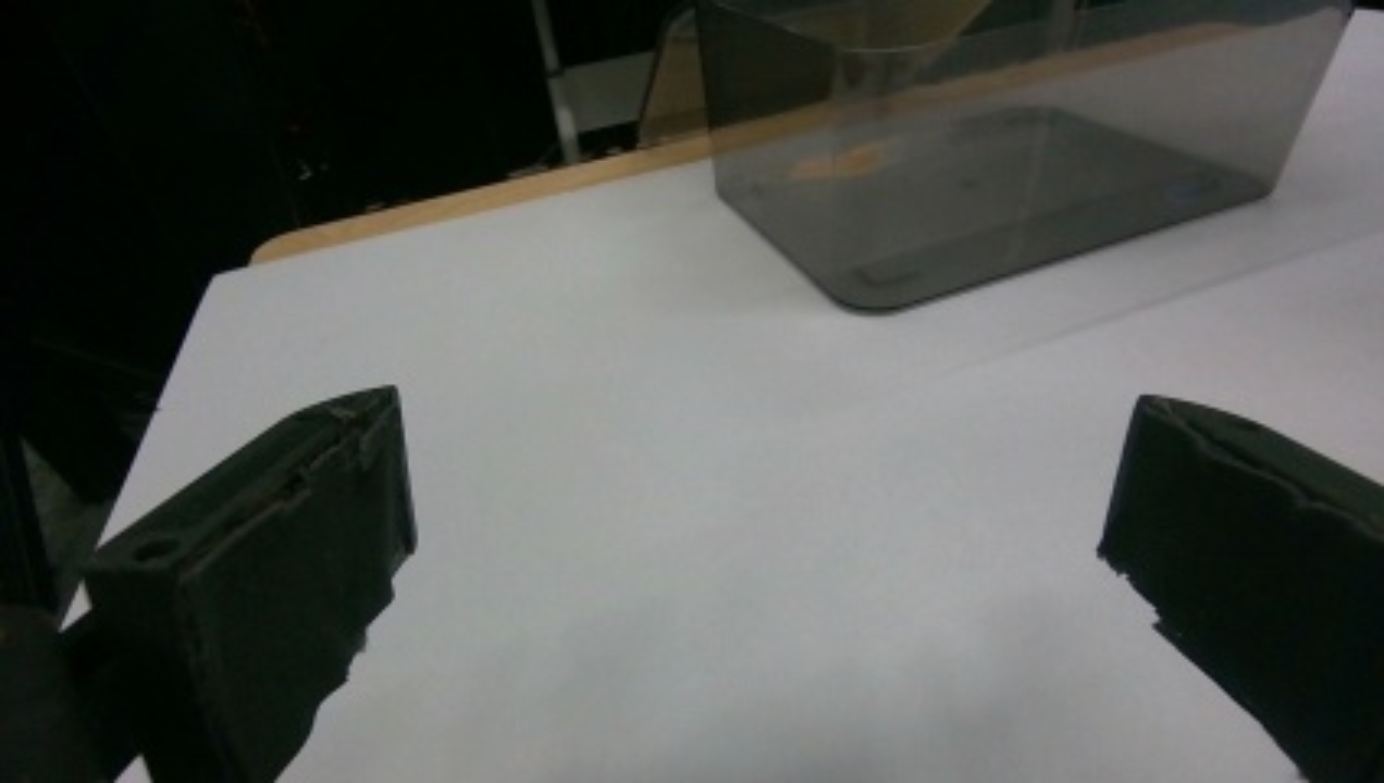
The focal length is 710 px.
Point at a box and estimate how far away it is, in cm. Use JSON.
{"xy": [958, 138], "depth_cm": 24.4}
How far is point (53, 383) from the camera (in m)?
1.095
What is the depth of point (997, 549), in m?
0.188
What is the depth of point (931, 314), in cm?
27.7
